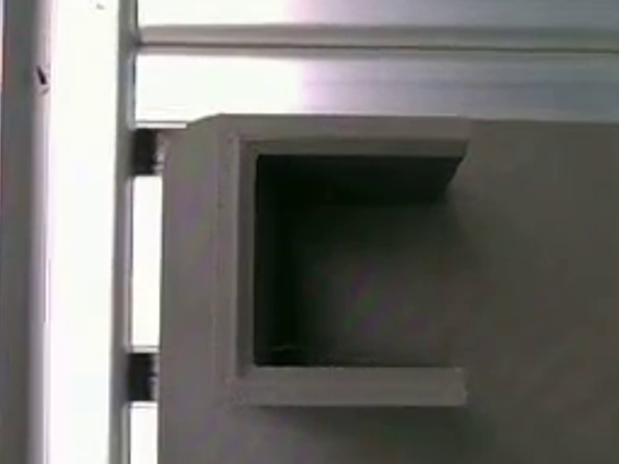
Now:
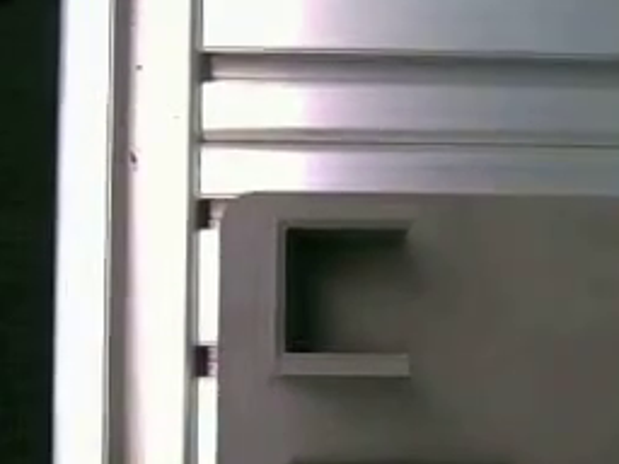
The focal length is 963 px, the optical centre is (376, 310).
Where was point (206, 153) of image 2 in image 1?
[146, 62]
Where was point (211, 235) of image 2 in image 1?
[152, 184]
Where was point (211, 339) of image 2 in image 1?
[151, 340]
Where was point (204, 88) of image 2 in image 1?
out of view
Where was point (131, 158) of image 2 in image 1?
[39, 76]
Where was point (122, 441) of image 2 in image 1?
out of view
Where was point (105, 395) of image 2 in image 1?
out of view
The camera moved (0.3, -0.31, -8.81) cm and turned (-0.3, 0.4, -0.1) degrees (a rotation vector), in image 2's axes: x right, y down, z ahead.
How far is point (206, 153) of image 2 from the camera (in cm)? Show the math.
In image 1: (146, 62)
Lens distortion: small
Corrected for the turn = (146, 62) rotated by (0.3, -0.4, 0.1) degrees = (139, 56)
Parallax in y = 56 - 153 = -97 px
Pixels from centre = 56 - 310 = -254 px
Depth = (focal length * move down - pixels from centre * move ahead) / parallax = (963 * (-0.31) - (-254) * (-8.81)) / (-97) = (-298.53 - 2237.74) / (-97) = -2536.27 / (-97) = 26.1 cm
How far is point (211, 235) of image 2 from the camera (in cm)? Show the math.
In image 1: (152, 184)
Lens distortion: small
Corrected for the turn = (152, 184) rotated by (0.3, -0.4, 0.1) degrees = (145, 178)
Parallax in x = 145 - 211 = -66 px
Pixels from centre = 145 - 376 = -231 px
Depth = (focal length * move right - pixels from centre * move ahead) / parallax = (963 * 0.3 - (-231) * (-8.81)) / (-66) = (288.9 - 2035.11) / (-66) = -1746.21 / (-66) = 26.5 cm
